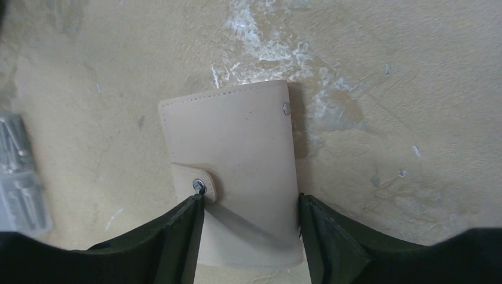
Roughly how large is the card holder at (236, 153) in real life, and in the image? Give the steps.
Actual size ≈ 10.6 cm
Opposite edges: (222, 89), (242, 266)
Size in the image = √((242 − 222)² + (266 − 89)²) = 178 px
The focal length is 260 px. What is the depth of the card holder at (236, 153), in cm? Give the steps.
Depth = focal length × actual size ÷ size in the image = 260 × 10.6 ÷ 178 = 15.5 cm
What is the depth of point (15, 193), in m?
0.258
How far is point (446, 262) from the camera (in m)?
0.044
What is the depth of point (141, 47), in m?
0.190
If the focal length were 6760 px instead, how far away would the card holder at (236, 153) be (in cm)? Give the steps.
Depth = focal length × actual size ÷ size in the image = 6760 × 10.6 ÷ 178 = 402.6 cm
